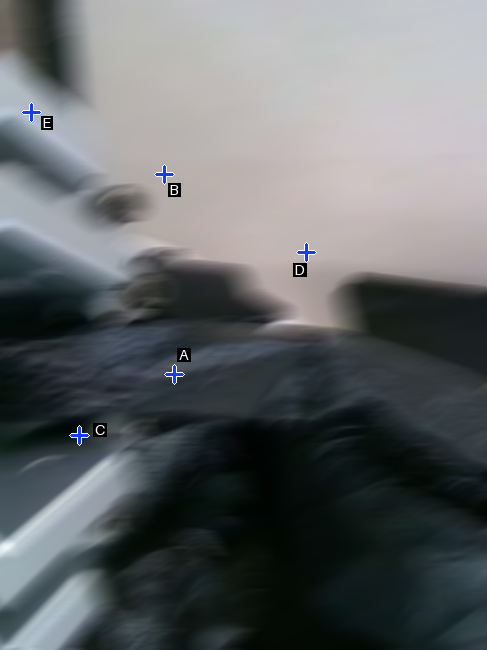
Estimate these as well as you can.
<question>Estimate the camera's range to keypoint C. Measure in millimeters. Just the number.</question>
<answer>90</answer>
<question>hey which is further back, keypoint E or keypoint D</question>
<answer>keypoint D</answer>
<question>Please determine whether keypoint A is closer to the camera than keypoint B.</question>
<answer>Yes</answer>
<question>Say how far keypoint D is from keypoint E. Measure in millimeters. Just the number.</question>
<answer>343</answer>
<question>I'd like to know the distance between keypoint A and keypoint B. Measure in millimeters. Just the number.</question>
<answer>410</answer>
